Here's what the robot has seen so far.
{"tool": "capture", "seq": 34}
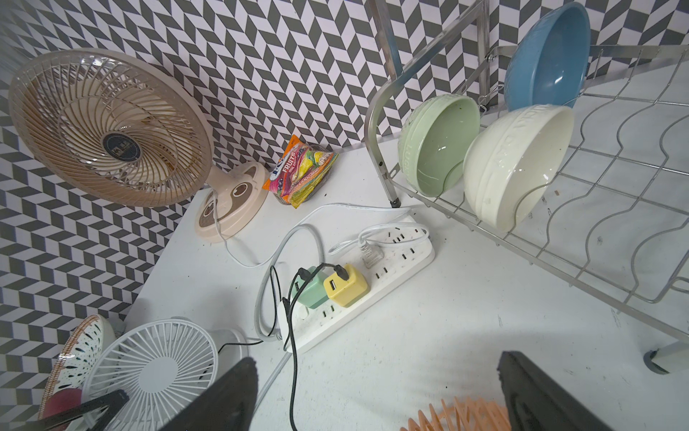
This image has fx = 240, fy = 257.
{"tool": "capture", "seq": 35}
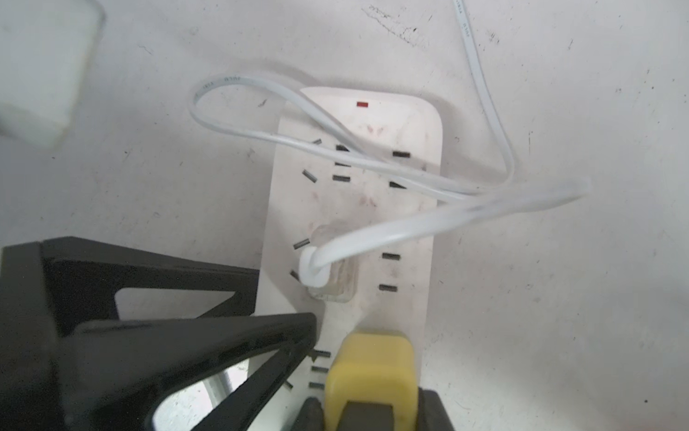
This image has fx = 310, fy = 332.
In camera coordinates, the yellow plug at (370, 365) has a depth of 8 centimetres.
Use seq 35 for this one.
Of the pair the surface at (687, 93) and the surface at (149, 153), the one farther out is the surface at (687, 93).
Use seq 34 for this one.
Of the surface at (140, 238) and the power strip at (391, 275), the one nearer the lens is the power strip at (391, 275).
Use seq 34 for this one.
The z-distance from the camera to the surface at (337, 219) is 41 centimetres.
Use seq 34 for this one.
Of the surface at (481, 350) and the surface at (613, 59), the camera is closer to the surface at (481, 350).
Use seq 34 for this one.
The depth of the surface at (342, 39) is 37 centimetres.
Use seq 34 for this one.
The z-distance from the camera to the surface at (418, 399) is 25 centimetres.
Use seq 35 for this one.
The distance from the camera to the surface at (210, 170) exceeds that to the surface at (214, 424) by 6 centimetres.
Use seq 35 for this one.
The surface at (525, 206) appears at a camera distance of 17 centimetres.
